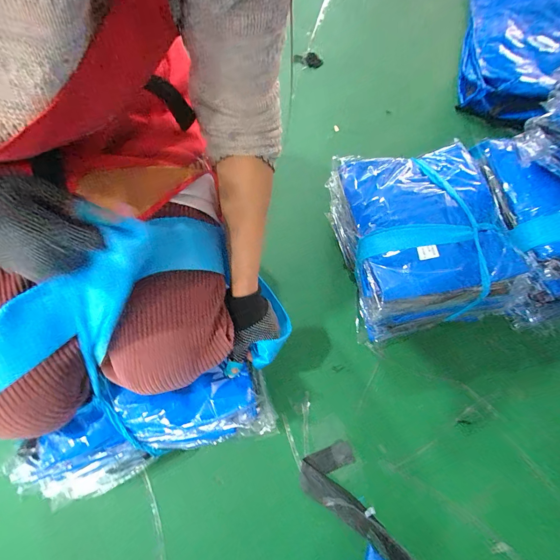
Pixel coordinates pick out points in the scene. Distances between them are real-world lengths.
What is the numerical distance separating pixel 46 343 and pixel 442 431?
2.174 ft

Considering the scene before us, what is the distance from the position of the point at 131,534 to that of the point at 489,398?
69.8 centimetres

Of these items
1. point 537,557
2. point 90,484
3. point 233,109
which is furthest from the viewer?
point 537,557

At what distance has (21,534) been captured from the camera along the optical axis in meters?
0.484

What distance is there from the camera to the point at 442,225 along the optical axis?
49.6cm

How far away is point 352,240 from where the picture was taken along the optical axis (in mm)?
570

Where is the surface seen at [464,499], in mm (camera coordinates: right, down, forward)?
(333, 397, 509)

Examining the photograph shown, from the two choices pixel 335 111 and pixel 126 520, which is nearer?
pixel 126 520

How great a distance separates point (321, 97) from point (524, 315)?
1.515m

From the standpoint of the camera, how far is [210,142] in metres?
0.347

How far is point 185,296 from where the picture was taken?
1.193 feet

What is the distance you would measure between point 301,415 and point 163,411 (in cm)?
27.1

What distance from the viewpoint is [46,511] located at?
494mm

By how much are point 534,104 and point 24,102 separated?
74.1 centimetres

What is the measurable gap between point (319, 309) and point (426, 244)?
0.312 metres

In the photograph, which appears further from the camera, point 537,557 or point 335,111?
point 335,111

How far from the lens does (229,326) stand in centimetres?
37.9

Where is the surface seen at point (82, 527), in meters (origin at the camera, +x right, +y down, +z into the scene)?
(-0.327, 0.411, 0.484)

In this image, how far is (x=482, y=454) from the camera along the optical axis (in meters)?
0.540

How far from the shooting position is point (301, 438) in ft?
1.758

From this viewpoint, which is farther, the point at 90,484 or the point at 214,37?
the point at 90,484

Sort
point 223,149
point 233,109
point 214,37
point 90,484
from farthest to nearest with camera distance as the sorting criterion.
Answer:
1. point 90,484
2. point 223,149
3. point 233,109
4. point 214,37

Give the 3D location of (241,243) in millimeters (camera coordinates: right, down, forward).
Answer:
(-48, -46, 376)
